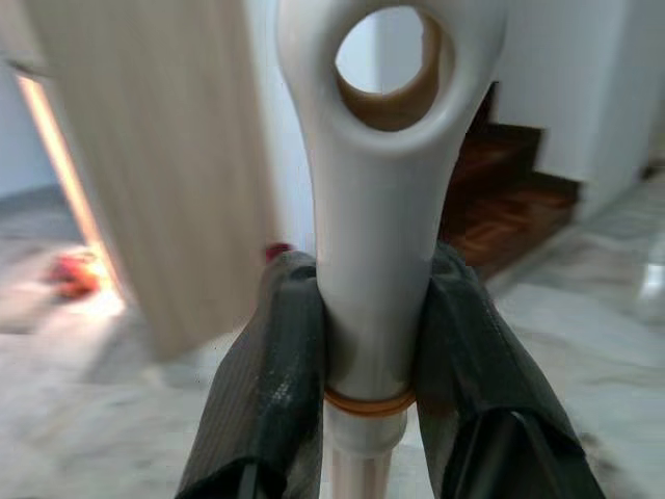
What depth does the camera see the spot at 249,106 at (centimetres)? 108.1 cm from the camera.
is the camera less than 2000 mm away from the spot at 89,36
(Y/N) Y
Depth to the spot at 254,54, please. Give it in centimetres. Roughly 103.7 cm.
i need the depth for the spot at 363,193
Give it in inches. About 2.5 in from the camera.
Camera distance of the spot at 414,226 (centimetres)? Estimated at 6.9 cm.
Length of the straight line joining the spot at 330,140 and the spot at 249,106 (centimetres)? Estimated: 109.7 cm.
